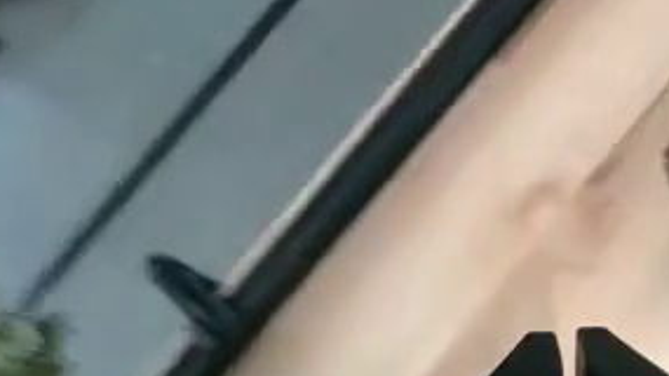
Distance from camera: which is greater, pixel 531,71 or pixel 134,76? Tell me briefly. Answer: That would be pixel 134,76.
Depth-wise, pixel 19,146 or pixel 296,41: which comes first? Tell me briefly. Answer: Pixel 296,41.
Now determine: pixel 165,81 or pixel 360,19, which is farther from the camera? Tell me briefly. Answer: Probably pixel 165,81.
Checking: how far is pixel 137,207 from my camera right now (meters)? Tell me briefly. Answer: 1.93 m, roughly.
